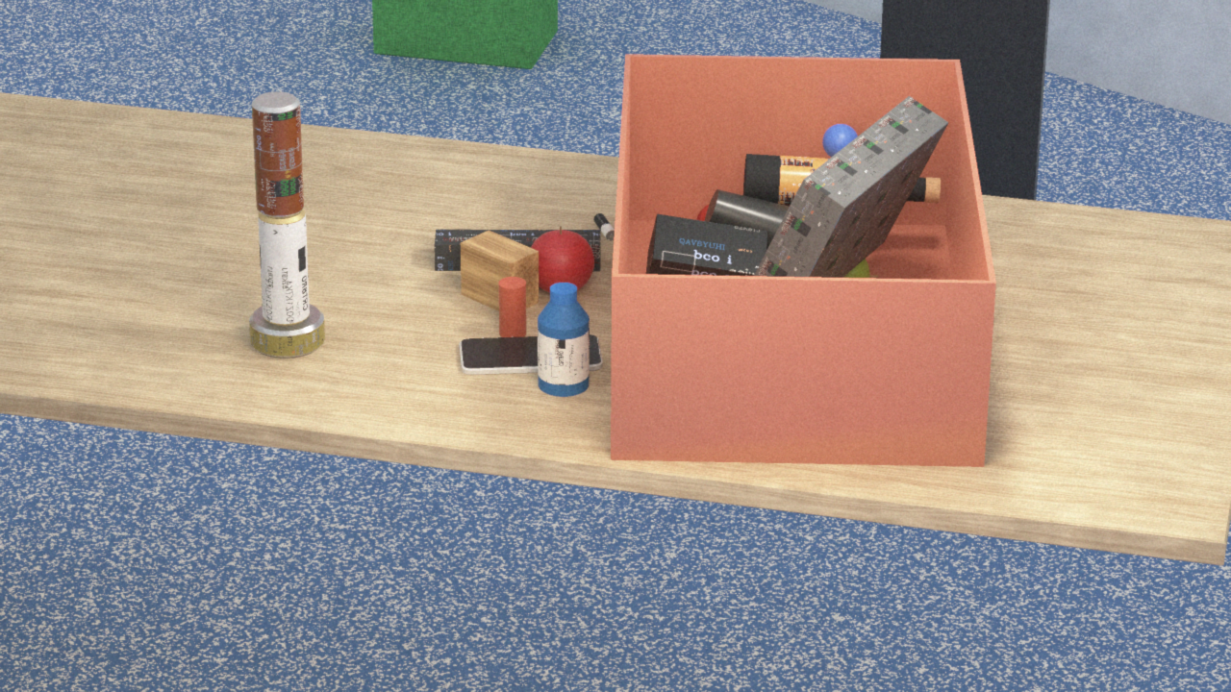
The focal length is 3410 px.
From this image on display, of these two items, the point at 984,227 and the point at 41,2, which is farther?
the point at 41,2

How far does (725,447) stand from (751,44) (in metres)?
3.114

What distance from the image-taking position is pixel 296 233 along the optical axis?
3801 mm

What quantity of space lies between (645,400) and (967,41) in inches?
72.66

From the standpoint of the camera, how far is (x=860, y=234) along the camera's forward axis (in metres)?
3.837

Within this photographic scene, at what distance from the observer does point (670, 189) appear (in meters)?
4.160

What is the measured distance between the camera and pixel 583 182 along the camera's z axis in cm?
428.4

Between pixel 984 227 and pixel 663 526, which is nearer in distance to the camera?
pixel 984 227

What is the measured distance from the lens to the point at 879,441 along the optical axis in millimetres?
3636

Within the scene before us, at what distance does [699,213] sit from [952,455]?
581 mm

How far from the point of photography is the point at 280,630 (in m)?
4.769

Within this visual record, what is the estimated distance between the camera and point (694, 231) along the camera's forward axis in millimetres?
3919

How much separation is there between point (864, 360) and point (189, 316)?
83.7 cm

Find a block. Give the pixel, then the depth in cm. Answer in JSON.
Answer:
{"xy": [494, 265], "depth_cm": 394.2}

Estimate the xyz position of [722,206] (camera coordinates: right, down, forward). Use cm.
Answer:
(12.6, -16.4, 398.9)

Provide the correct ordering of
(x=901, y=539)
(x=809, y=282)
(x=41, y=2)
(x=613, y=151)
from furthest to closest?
(x=41, y=2) > (x=613, y=151) > (x=901, y=539) > (x=809, y=282)

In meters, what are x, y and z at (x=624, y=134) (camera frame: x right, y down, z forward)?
(0.010, -0.241, 3.877)

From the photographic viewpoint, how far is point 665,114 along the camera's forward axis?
13.496 ft
